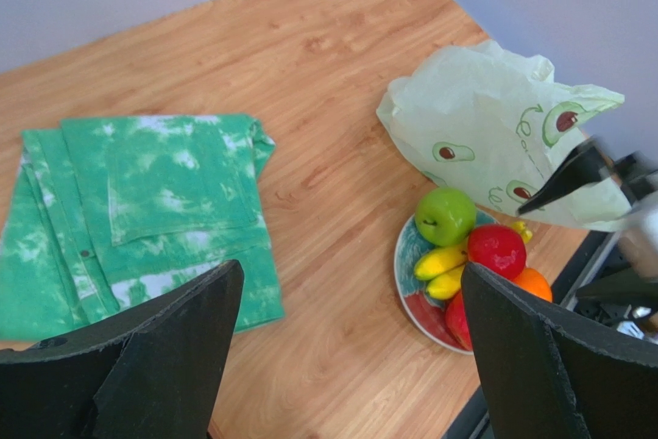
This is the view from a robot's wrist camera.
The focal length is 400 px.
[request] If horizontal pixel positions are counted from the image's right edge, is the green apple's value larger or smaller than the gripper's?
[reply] smaller
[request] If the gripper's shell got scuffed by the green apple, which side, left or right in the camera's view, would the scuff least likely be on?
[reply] left
